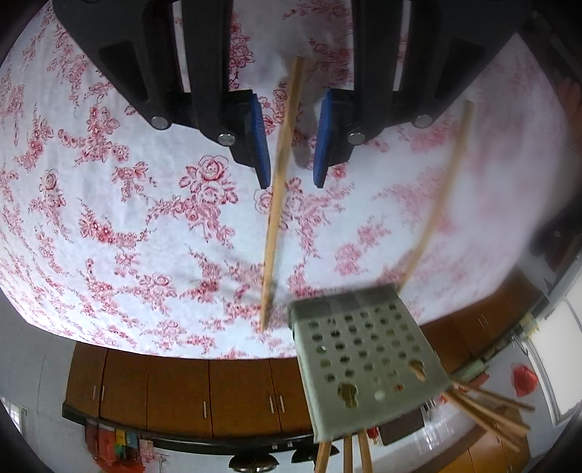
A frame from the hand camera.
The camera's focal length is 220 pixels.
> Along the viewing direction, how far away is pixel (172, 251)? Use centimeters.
Estimated at 16.1 centimeters.
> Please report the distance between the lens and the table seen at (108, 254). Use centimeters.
14.9 centimeters.
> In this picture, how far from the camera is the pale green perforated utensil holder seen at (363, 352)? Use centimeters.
Its depth is about 17.6 centimeters.
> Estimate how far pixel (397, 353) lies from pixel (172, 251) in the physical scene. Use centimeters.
Close to 21.7 centimeters.
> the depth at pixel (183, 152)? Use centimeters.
Pixel (183, 152) sits about 11.9 centimeters away.
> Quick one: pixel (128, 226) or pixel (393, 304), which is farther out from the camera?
Probably pixel (393, 304).
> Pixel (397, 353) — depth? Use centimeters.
17.1 centimeters or so.
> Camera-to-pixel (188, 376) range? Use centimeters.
It's 104.3 centimeters away.
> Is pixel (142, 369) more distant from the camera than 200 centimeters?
nope
